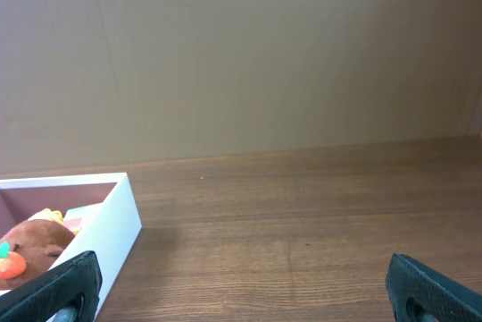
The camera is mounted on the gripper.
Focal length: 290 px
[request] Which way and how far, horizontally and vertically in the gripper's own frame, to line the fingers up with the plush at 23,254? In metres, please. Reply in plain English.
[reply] Go 0.227 m left and 0.137 m down.
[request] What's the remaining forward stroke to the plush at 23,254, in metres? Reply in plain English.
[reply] That'd be 0.151 m.
